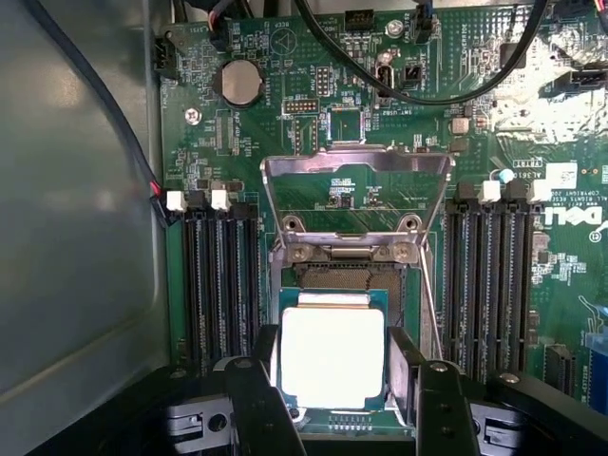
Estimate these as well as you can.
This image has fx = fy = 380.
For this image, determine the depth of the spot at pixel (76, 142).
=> 12.5 cm.
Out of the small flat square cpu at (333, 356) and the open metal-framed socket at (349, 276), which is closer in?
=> The small flat square cpu.
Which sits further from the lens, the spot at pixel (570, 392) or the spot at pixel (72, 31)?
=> The spot at pixel (570, 392).
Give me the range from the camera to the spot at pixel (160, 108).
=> 18.0 cm.
